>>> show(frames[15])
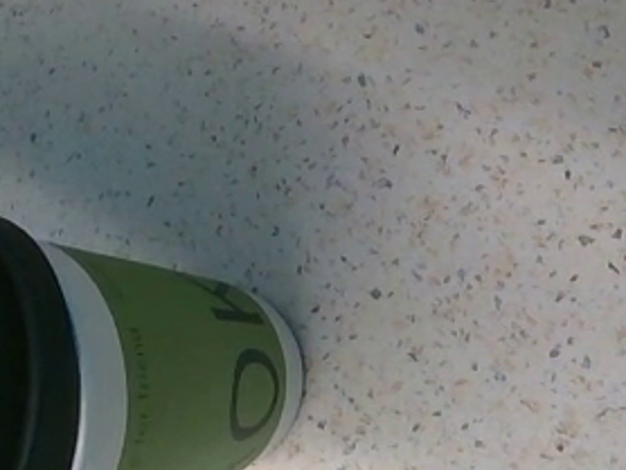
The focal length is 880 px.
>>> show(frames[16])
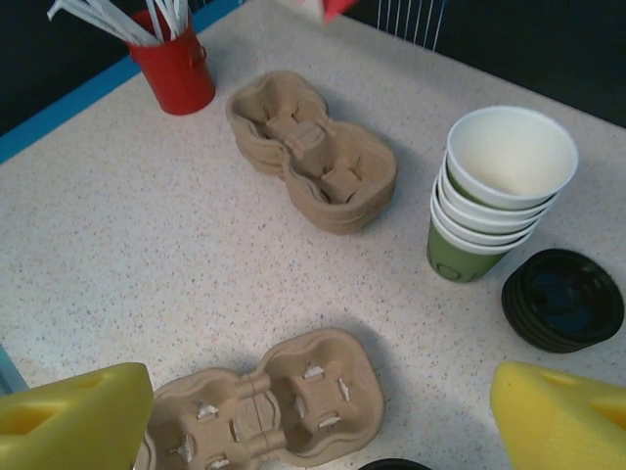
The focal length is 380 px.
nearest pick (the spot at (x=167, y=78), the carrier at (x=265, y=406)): carrier at (x=265, y=406)
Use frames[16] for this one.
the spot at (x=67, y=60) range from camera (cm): 63
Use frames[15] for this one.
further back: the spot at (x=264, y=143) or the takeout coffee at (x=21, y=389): spot at (x=264, y=143)
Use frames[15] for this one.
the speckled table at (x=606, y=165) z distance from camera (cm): 26
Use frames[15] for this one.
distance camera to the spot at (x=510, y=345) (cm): 26
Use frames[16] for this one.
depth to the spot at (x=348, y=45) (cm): 64
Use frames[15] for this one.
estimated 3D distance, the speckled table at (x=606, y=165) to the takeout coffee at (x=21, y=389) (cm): 17
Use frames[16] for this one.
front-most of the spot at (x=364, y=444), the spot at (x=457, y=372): spot at (x=364, y=444)
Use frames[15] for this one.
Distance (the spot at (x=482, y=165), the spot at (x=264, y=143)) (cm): 8
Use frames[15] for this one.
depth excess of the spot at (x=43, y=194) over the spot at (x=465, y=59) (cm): 9
